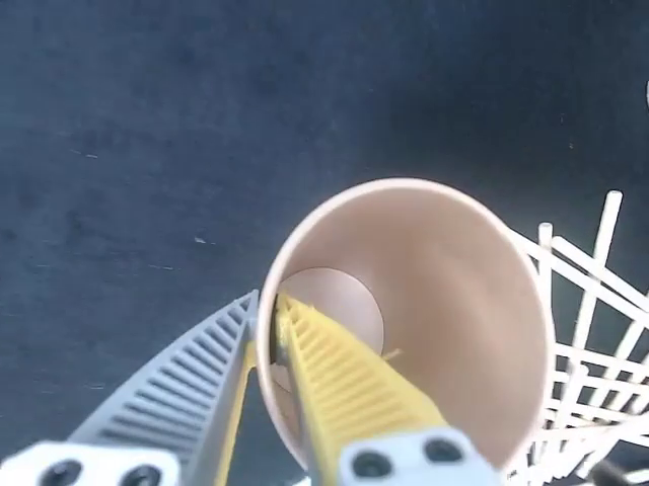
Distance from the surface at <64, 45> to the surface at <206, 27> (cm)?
Around 5.1 centimetres.

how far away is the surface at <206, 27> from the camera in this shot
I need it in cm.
That's 16.4 centimetres.

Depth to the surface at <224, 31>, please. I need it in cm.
It's about 16.5 centimetres away.

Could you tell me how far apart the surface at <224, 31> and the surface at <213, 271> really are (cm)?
10.2 centimetres or so.

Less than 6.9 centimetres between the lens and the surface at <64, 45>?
no

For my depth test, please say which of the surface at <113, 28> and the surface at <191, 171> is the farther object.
The surface at <191, 171> is more distant.

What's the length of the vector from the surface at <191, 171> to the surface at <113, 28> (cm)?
5.7 centimetres

